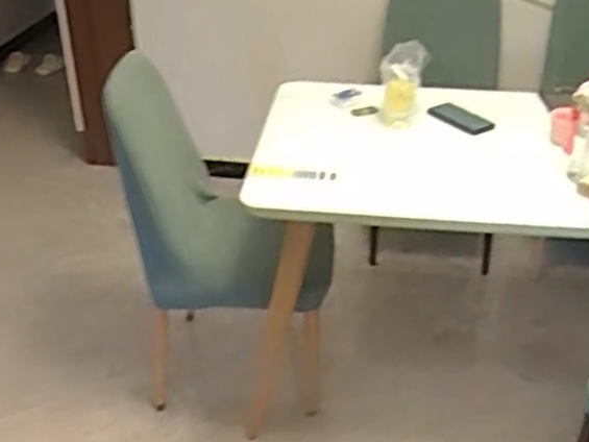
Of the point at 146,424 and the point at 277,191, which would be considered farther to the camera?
the point at 146,424

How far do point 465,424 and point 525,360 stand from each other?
0.355 metres

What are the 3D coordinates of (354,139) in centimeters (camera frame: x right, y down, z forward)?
(14.5, -19.6, 184.5)

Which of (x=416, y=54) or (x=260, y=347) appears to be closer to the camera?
(x=416, y=54)

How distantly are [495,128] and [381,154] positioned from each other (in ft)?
0.931

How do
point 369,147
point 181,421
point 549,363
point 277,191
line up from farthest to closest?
point 549,363 > point 181,421 > point 369,147 > point 277,191

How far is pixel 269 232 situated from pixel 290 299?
268mm

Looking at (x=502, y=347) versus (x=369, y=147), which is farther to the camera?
(x=502, y=347)

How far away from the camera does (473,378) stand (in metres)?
2.374

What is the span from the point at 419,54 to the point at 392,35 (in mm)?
577

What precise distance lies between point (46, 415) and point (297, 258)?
0.874 m

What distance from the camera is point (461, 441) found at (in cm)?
205.3

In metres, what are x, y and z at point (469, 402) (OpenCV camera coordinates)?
(0.517, 0.537, 2.266)

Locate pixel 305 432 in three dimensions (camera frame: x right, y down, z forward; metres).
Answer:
(0.030, 0.555, 2.027)

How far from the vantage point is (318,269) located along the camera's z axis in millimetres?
1762

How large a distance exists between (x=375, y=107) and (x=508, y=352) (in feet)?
3.155

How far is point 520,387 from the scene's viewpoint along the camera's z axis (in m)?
2.302

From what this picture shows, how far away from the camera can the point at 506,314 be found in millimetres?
2490

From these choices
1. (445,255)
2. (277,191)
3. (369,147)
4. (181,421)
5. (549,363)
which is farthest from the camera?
(445,255)

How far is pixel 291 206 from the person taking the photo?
1.588 meters

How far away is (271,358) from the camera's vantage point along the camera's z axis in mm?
2045

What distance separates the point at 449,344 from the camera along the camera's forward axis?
97.16 inches

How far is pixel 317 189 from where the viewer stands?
1.616 meters
